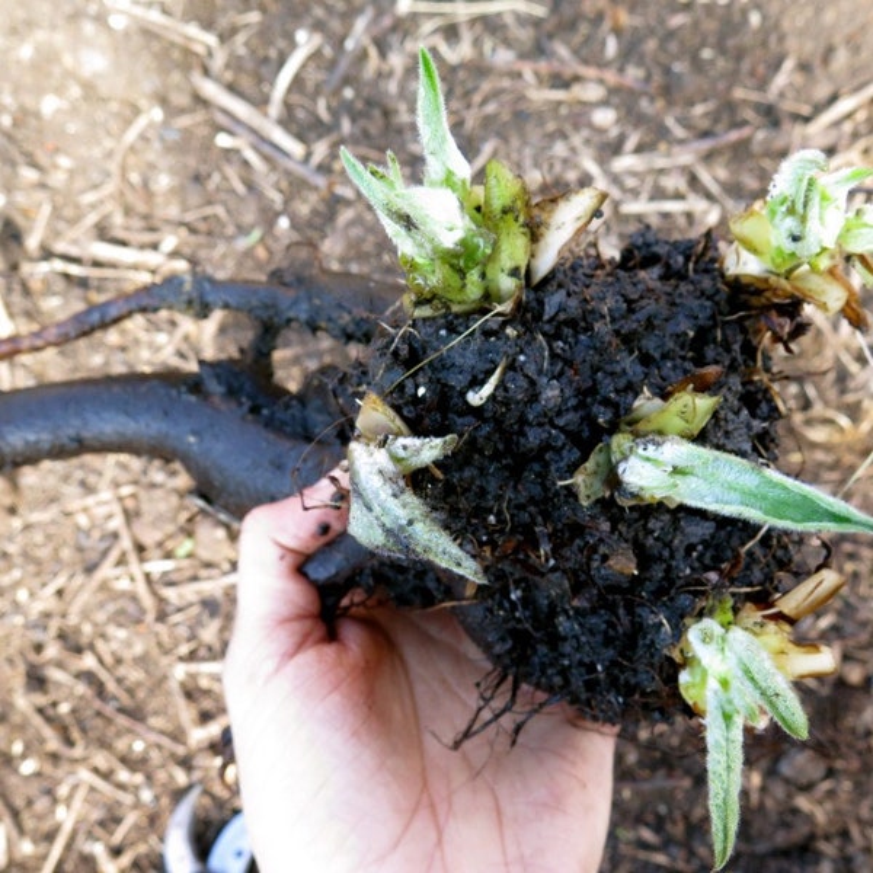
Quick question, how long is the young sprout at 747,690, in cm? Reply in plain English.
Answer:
Around 6.5 centimeters long.
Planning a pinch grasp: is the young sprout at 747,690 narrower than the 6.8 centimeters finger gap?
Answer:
yes
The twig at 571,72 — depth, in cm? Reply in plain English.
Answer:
The camera is 52.1 centimeters from the twig at 571,72.
